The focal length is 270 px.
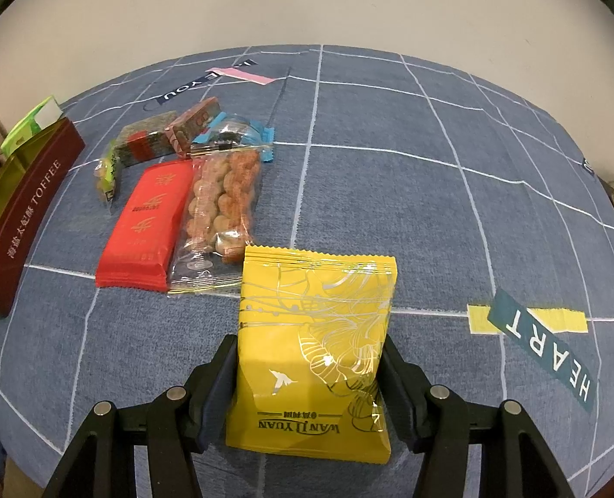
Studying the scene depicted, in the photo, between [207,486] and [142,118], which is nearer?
[207,486]

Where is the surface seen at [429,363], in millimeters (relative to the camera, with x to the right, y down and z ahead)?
(62, 57, 116)

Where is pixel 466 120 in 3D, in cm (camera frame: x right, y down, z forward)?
(17.7, -14.9, 23.7)

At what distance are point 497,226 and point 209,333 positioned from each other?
0.672 feet

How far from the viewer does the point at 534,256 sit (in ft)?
0.489

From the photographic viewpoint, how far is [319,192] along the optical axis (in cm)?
17.3

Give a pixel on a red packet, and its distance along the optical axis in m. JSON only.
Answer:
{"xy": [145, 225], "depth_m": 0.145}

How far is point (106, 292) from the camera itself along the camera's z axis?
0.136 meters

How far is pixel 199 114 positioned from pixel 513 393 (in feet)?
0.930

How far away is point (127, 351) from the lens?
11.8cm

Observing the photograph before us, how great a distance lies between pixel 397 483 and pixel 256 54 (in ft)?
1.627

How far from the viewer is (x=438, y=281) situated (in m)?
0.140

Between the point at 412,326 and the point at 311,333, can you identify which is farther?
the point at 412,326

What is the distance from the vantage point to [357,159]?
0.624 ft

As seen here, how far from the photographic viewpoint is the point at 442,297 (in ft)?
0.442

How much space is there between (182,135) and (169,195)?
0.049 m

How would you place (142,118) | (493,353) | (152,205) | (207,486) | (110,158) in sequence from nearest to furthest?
(207,486)
(493,353)
(152,205)
(110,158)
(142,118)

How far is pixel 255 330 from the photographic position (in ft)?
0.348
